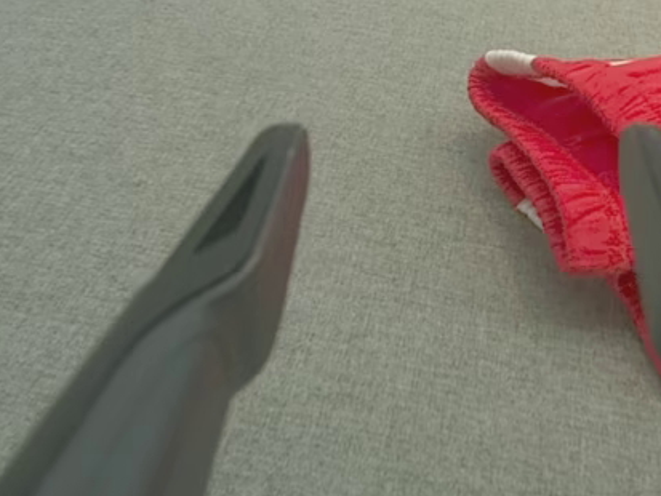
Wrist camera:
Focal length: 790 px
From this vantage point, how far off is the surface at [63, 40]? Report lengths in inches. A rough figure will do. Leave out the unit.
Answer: 13
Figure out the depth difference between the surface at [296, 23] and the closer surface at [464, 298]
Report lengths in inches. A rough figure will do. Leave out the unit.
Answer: 4
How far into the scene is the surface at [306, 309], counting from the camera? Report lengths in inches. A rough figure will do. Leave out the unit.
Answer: 10
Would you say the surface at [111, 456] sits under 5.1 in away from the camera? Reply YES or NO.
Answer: YES
